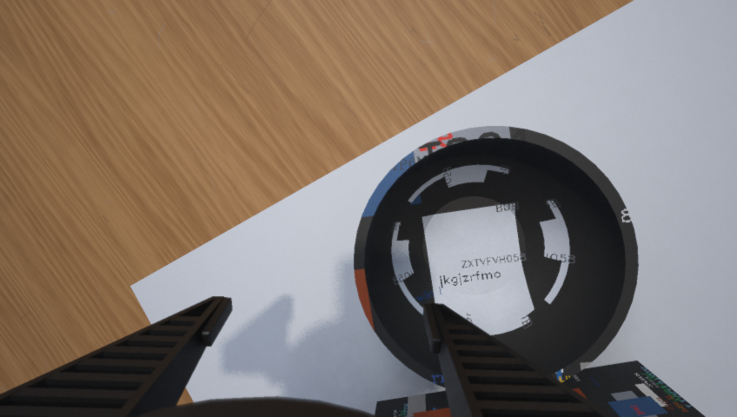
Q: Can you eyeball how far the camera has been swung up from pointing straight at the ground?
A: 9 deg
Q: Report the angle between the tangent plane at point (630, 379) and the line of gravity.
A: 0 deg
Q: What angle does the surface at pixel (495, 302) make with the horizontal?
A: 40 deg
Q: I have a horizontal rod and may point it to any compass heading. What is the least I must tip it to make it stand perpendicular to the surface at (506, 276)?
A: 89 deg
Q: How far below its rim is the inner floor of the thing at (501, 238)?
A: 4.5 cm
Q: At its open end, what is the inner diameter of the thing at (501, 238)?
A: 10.5 cm
